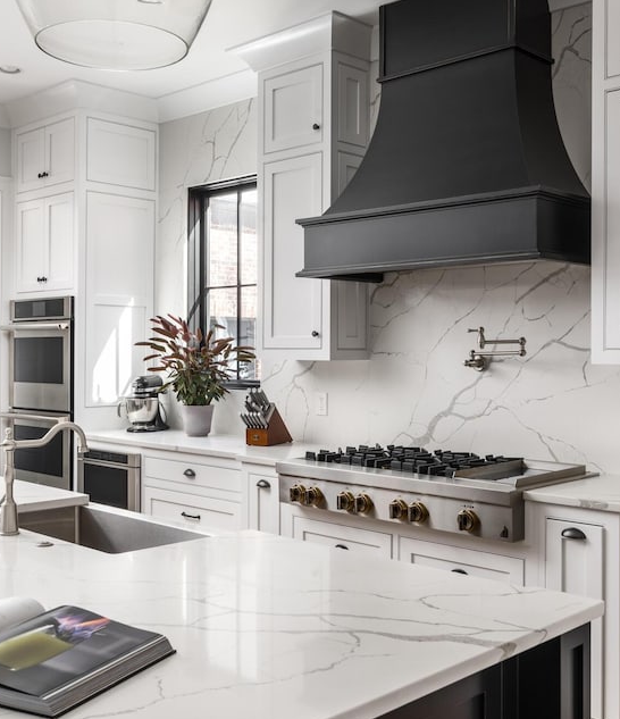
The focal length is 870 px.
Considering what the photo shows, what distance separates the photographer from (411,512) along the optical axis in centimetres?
319

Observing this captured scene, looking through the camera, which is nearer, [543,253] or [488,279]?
[543,253]

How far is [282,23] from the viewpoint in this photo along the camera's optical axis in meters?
3.97

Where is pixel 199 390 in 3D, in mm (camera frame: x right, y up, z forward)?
(-594, -164, 4663)

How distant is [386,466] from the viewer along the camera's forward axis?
11.3ft

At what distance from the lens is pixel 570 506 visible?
2860 millimetres

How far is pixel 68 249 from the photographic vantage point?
5033 millimetres

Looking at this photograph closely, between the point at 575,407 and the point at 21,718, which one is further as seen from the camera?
the point at 575,407

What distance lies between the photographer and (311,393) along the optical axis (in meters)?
4.45

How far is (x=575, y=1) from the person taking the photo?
11.2 feet

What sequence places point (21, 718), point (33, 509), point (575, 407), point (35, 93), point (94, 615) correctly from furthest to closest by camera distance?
point (35, 93) > point (575, 407) > point (33, 509) > point (94, 615) > point (21, 718)

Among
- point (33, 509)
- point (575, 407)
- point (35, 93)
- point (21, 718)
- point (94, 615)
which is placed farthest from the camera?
point (35, 93)

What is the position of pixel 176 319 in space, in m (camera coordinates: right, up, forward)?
(-0.74, 0.22, 4.81)

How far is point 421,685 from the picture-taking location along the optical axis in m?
1.27

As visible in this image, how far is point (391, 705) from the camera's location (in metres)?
1.22

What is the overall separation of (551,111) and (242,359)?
80.7 inches

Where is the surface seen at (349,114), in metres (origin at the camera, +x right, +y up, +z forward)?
(0.18, 1.13, 4.02)

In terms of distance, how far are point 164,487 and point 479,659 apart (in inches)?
124

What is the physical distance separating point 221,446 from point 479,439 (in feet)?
4.09

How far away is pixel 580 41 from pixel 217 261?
245 cm

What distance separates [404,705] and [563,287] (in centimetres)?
246

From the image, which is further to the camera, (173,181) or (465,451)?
(173,181)

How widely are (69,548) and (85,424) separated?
9.76 feet
